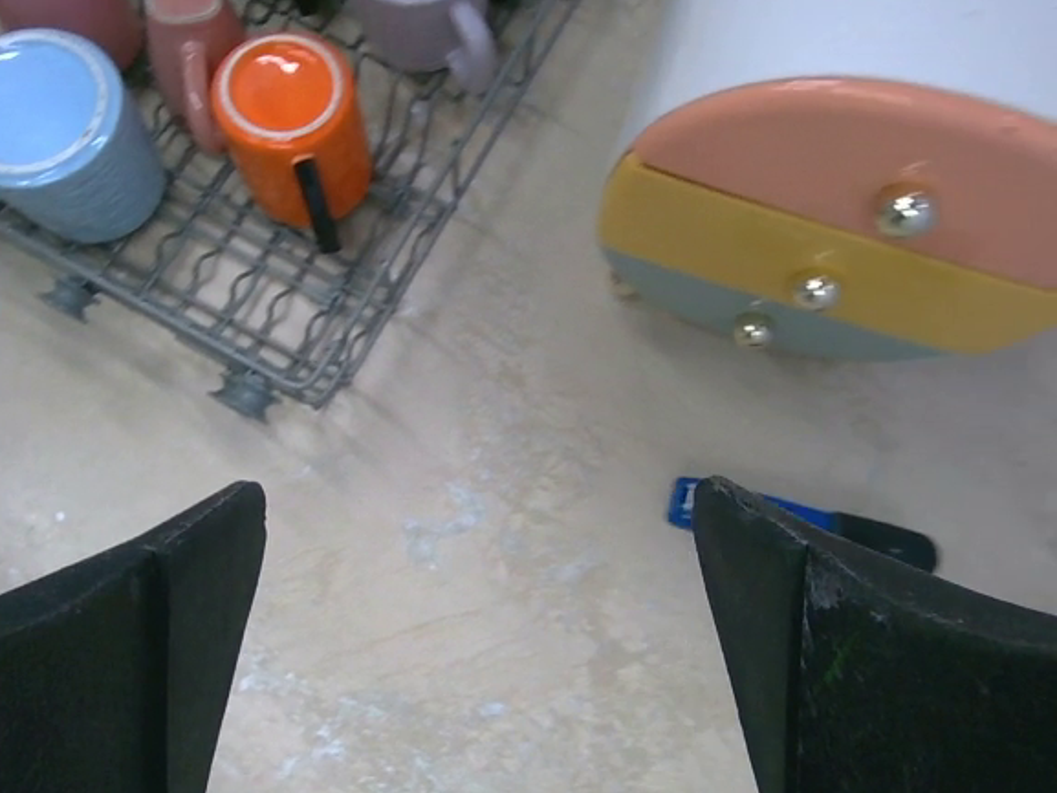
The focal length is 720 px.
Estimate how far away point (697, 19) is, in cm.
31.0
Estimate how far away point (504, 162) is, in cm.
51.2
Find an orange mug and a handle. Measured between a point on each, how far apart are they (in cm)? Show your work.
Orange mug: at (284, 107), depth ≈ 40.9 cm
Handle: at (306, 167), depth ≈ 41.1 cm
Difference across the image ≈ 3.7 cm
Depth difference = 41.1 - 40.9 = 0.2 cm
Distance = sqrt(difference across the image^2 + depth difference^2) = sqrt(3.7^2 + 0.2^2) = 3.7 cm
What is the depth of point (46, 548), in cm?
45.1
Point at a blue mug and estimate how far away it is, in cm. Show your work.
Pixel: (41, 130)
Edges: (6, 202), (114, 66)
Apparent span = sqrt((114 - 6)^2 + (202 - 66)^2) = 174 px
Real span ≈ 9.9 cm
Distance = focal length * real span / apparent span = 720 * 9.9 / 174 = 41.0 cm
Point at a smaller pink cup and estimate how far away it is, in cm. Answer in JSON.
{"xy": [191, 21], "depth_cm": 41.4}
